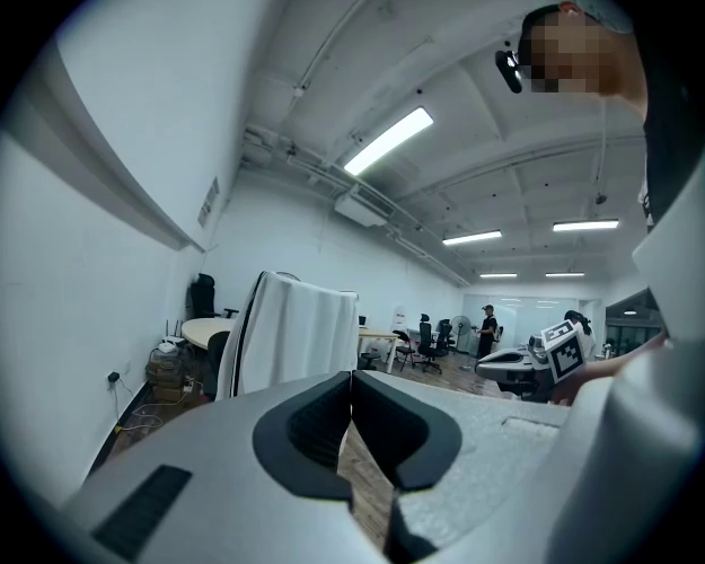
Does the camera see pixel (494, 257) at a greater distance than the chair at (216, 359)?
yes
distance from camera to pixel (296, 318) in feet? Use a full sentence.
The range from the camera to pixel (296, 318) is 1.3 ft.
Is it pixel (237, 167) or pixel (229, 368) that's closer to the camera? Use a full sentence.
Checking pixel (237, 167) against pixel (229, 368), the one with less depth is pixel (229, 368).
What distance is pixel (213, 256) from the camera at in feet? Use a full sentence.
Pixel (213, 256) sits 7.1 ft from the camera.
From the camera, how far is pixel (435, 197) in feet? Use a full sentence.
Looking through the camera, pixel (435, 197) is about 11.1 ft away.
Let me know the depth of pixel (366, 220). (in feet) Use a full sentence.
The camera's distance to pixel (366, 220) comes out to 11.1 ft.
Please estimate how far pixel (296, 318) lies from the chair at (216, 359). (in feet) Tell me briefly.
Straight-line distance, pixel (296, 318) to the chair at (216, 359): 1.0 ft.
